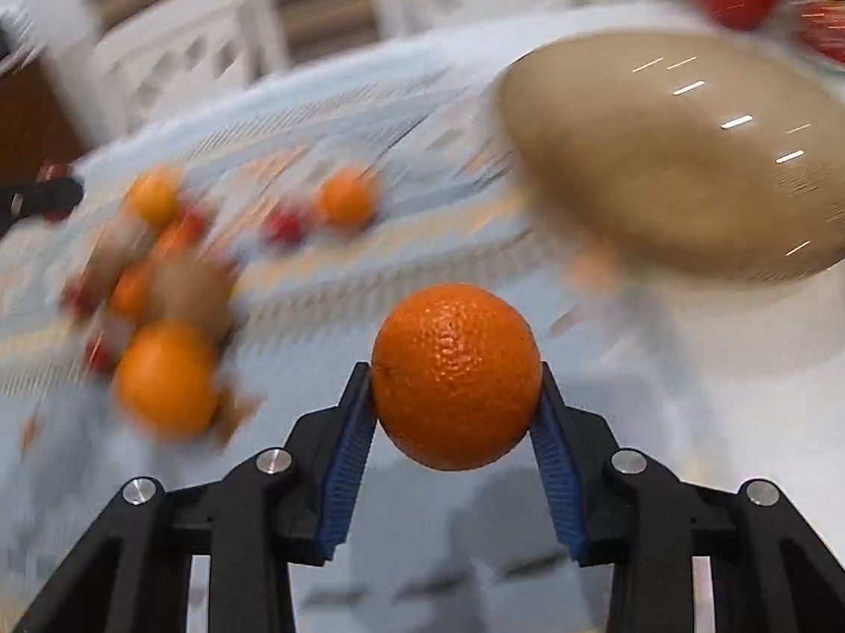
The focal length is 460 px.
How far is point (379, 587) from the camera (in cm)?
14.9
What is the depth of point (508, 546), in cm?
15.4
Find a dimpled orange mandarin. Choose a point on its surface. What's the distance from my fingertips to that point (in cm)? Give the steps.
Where the fingertips would meet: at (452, 388), depth ≈ 12.9 cm
Dimpled orange mandarin: at (456, 375), depth ≈ 9.5 cm
Forward = object depth − fingertip depth = 9.5 − 12.9 = -3.4 cm
Right of the fingertips ≈ 0.0 cm
Down from the fingertips ≈ -1.3 cm
Straight-line distance = √(forward² + right² + down²) = √((-3.4)² + 0.0² + (-1.3)²) = 3.6 cm
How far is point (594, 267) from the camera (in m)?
0.246
